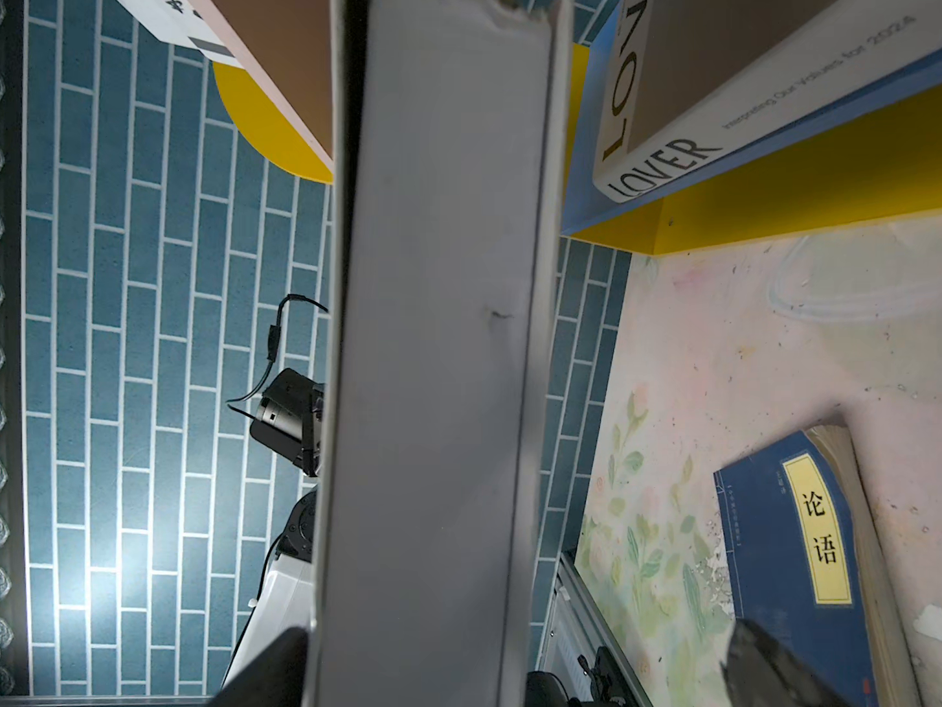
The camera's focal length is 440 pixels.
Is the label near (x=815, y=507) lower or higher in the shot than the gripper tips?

higher

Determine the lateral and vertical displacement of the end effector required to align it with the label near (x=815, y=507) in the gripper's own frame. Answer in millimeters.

right: 216 mm and down: 117 mm

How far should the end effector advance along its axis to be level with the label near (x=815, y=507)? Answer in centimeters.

17.8 cm

